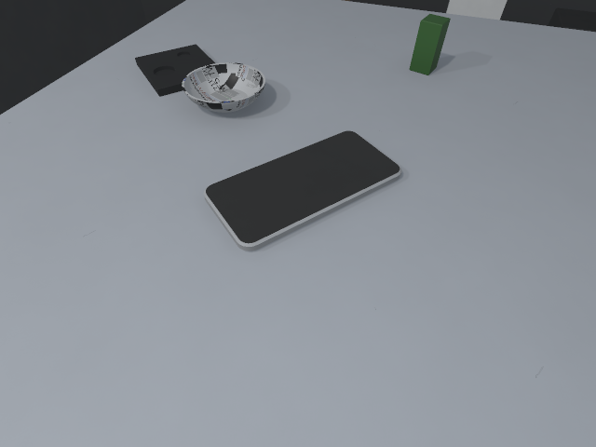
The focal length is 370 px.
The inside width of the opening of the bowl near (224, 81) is 0.08 m.
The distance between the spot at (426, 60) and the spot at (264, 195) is 0.29 m.
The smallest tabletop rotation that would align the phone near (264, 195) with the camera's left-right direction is 34°.
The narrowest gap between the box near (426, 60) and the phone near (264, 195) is 0.16 m.
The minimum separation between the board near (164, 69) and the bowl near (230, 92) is 0.01 m.
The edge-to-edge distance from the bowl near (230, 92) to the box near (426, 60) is 0.18 m.
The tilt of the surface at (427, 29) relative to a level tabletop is 90°.
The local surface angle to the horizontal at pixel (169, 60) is 1°.
